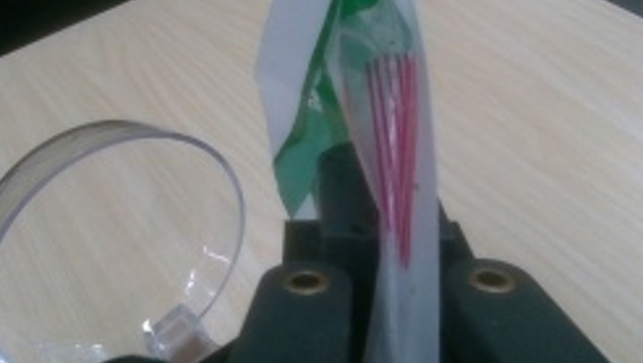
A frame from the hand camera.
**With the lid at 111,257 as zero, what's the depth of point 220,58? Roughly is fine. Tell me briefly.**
About 0.11 metres.

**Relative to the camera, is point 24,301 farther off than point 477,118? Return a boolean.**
false

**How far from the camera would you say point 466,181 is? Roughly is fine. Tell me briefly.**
Roughly 0.35 metres.

